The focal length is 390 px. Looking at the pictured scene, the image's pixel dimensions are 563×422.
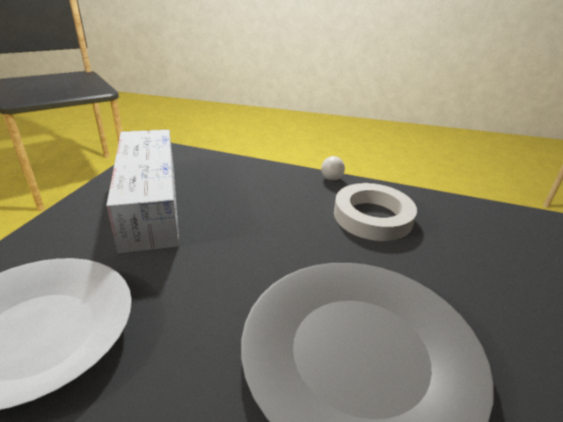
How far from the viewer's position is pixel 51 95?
1.61 meters

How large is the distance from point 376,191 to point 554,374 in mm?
316

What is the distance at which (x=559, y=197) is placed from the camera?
2056 mm

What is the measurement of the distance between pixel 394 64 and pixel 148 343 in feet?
9.00

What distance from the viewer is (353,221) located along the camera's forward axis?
52.9 centimetres

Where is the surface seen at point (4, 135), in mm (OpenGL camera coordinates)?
(-1619, 440, -2353)

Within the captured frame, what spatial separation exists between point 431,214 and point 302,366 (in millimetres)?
339

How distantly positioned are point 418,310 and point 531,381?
0.379 ft

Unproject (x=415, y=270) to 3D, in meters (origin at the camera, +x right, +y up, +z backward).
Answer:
(0.167, -0.074, -0.481)

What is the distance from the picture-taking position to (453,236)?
1.782ft

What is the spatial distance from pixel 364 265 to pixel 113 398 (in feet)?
0.93

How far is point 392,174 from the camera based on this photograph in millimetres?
2183

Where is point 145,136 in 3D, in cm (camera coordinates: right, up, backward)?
(-20.6, 11.3, -60.6)

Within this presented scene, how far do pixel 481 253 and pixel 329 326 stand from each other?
25.5cm

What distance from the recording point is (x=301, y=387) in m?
0.34

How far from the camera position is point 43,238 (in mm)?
500

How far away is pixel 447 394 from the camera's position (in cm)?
33.4

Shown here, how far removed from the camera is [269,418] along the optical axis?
30.4cm
